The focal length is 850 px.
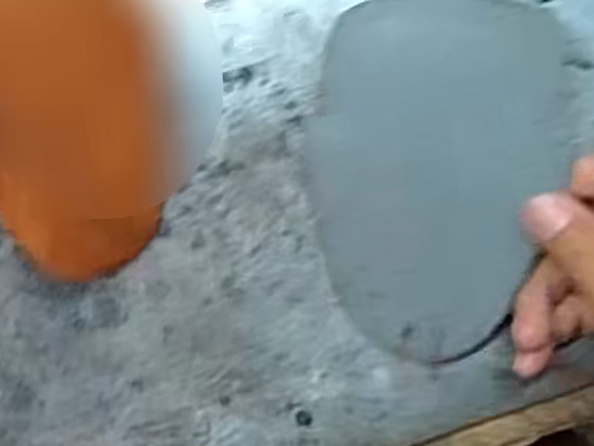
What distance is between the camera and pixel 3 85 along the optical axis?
33.4 cm

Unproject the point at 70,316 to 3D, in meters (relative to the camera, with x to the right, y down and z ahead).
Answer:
(-0.107, 0.045, 0.396)

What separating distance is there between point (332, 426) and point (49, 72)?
20.7cm

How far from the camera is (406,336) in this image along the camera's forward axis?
40.7 cm

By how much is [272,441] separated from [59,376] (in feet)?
0.34

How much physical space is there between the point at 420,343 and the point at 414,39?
0.13 meters

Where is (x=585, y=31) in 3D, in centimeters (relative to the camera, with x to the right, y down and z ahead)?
(11.6, -8.2, 39.6)

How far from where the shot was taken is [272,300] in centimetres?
40.5

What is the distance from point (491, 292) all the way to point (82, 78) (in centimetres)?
19.6

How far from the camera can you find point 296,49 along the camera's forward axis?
0.39 m

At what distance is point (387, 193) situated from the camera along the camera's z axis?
1.297ft

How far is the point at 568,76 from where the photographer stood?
39.8cm

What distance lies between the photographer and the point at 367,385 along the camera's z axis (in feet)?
1.36

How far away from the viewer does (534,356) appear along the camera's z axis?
1.269 feet

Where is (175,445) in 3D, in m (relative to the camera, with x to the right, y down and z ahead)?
(-0.059, 0.106, 0.412)

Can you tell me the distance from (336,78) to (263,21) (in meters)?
0.04

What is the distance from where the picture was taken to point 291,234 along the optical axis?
1.315ft
